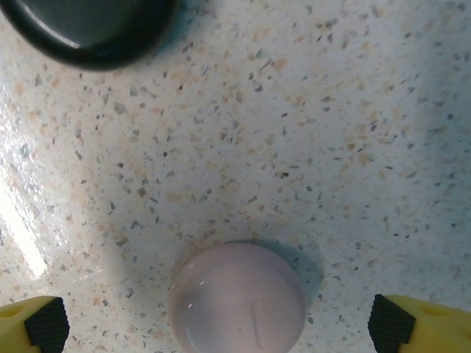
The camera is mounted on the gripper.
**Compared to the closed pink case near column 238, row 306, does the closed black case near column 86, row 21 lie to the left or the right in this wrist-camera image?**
Left.

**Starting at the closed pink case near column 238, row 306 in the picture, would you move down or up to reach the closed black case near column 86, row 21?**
Up.

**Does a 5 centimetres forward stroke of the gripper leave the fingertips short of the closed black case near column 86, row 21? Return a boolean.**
False

